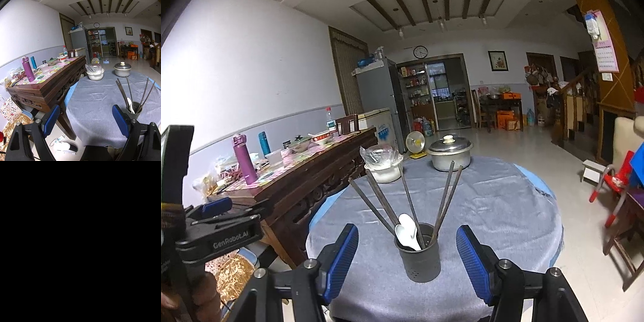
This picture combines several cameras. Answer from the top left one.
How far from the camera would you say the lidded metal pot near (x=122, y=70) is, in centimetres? Depth: 65.8 cm.
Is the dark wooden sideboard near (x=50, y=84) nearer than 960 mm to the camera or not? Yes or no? Yes
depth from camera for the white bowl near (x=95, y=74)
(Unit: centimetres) Looks like 70.3 cm.
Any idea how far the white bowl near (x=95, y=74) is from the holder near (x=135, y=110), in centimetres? Approximately 48.8 cm.
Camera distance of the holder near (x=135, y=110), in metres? The camera is 0.274 m from the holder near (x=135, y=110).
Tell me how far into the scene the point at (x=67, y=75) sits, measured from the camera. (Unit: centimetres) Roughly 67.4 cm.
